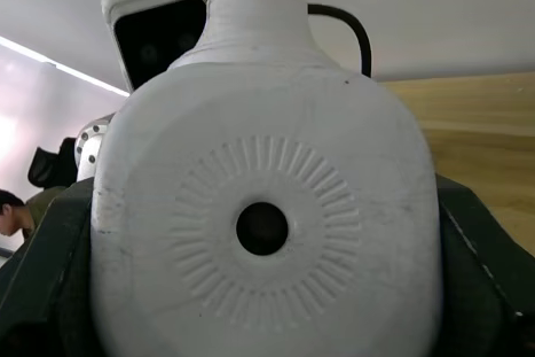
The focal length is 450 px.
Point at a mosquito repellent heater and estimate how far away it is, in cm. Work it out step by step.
Position in the image: (262, 235)
Endpoints: (94, 191), (435, 191)
Size in the image = 435 - 94 = 341 px
True size ~ 5.5 cm
Depth = focal length * true size / size in the image = 450 * 5.5 / 341 = 7.3 cm
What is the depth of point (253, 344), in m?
0.067
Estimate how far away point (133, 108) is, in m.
0.073
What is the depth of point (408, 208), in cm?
7.0
